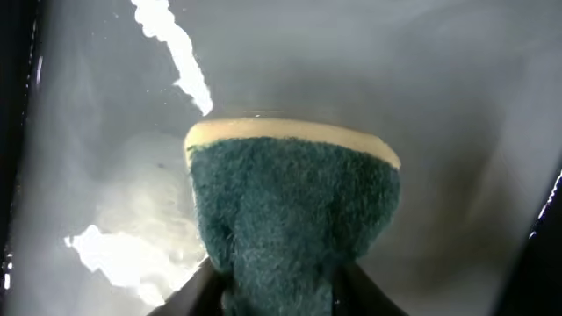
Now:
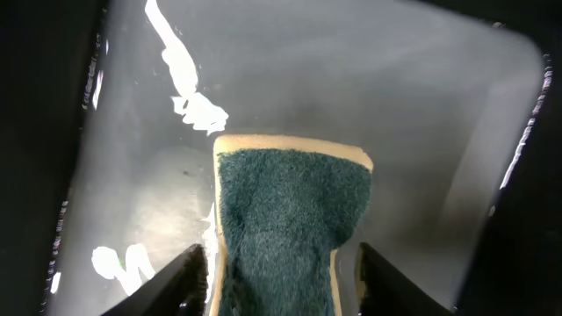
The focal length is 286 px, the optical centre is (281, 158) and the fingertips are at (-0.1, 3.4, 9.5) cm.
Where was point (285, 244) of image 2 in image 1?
[282, 266]
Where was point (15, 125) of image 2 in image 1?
out of view
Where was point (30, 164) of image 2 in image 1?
out of view
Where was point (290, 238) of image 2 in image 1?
[289, 258]
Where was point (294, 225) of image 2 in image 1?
[295, 240]
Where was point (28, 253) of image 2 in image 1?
out of view
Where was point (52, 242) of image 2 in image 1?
[4, 243]
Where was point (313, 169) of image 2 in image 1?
[322, 166]
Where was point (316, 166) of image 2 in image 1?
[326, 162]
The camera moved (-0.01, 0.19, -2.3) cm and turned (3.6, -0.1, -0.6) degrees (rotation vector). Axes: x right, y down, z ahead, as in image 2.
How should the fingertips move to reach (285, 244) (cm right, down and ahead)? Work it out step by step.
Match in image 1: (282, 266)
Lens distortion: small
With the camera's turn undone = (282, 266) rotated by (-3.6, 0.1, 0.6) degrees = (281, 287)
Parallax in y = 287 − 244 = 43 px
Pixels from centre = 287 − 158 = 129 px
Depth = (focal length × move down − pixels from centre × move ahead) ÷ parallax = (286 × 0.19 − 129 × (-2.3)) ÷ 43 = (54.34 − (-296.7)) ÷ 43 = 351.04 ÷ 43 = 8.2 cm
Right of the camera = (x − centre x) × depth ÷ focal length = (285 − 281) × 8.2 ÷ 286 = 0.1 cm
Down from the camera = (y − centre y) × depth ÷ focal length = (244 − 158) × 8.2 ÷ 286 = 2.5 cm
From the fingertips = (right, down, depth) − fingertips = (0.1, 2.5, 8.2) − (-0.1, 3.4, 9.5) = (0.2, -0.9, -1.3) cm
Would closing now pinch that exact spot? maybe
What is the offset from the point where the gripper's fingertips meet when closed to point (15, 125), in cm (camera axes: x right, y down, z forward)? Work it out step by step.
Match in image 1: out of view, so can't triangulate
Estimated depth ≈ 8.7 cm
Right of the camera = (x − centre x) × depth ÷ focal length = (15 − 281) × 8.7 ÷ 286 = -8.1 cm
Down from the camera = (y − centre y) × depth ÷ focal length = (125 − 158) × 8.7 ÷ 286 = -1.0 cm
From the fingertips = (right, down, depth) − fingertips = (-8.1, -1.0, 8.7) − (-0.1, 3.4, 9.5) = (-8.0, -4.4, -0.8) cm
Would closing now pinch that exact spot? no
